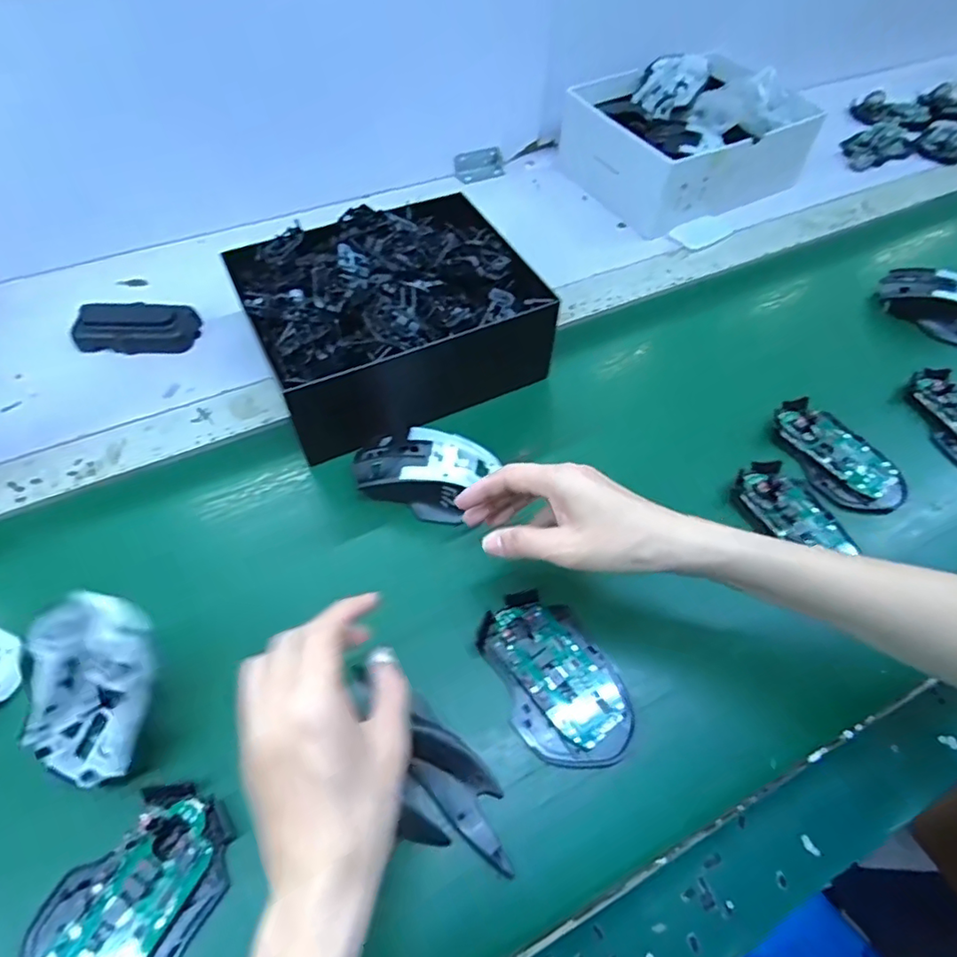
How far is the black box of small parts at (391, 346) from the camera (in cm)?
50.1
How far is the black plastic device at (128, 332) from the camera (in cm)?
53.5
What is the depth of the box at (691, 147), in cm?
70.3
